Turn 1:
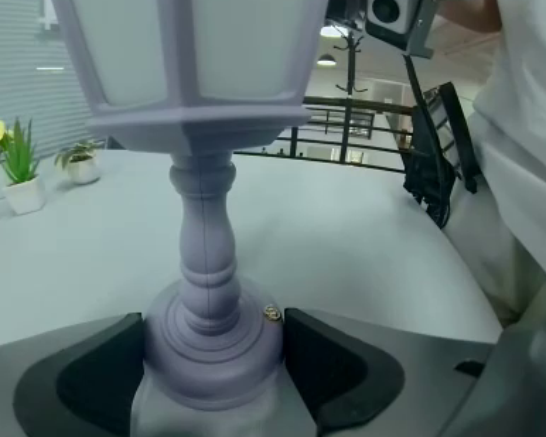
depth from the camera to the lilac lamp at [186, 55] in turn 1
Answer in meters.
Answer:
0.032m
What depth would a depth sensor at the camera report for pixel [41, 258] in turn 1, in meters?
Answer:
0.120m
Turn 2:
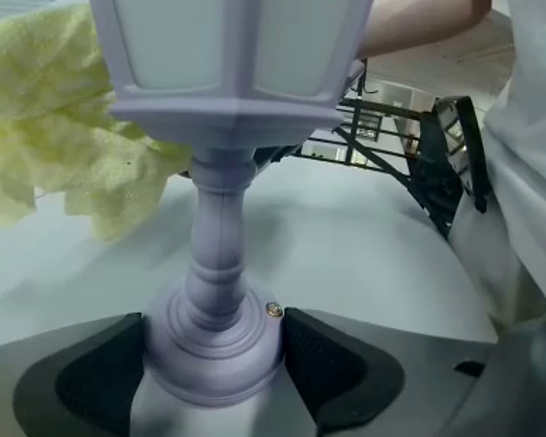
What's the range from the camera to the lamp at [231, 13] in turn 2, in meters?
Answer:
0.027m
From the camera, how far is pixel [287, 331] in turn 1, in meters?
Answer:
0.087m
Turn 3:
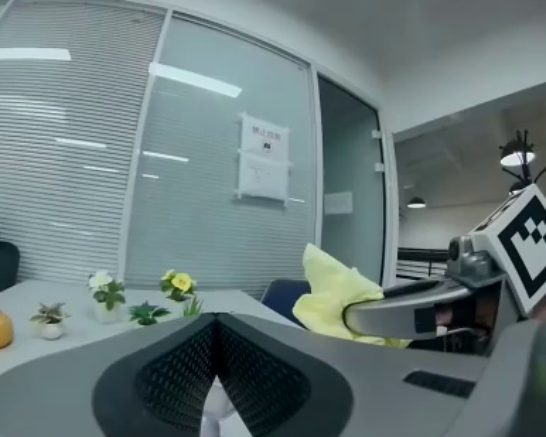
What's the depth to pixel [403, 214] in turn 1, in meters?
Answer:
0.282m
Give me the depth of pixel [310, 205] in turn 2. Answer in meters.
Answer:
0.276m
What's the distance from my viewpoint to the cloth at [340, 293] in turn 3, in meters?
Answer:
0.198m
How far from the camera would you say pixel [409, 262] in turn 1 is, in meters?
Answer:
0.192m
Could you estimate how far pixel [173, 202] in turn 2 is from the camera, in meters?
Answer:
0.229m
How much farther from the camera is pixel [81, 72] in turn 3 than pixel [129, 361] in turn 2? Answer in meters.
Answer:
0.595m
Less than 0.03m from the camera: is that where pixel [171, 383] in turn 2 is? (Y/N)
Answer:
N
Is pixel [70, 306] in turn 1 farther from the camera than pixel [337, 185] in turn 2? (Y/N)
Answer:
N
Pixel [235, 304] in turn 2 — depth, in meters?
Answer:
0.074m
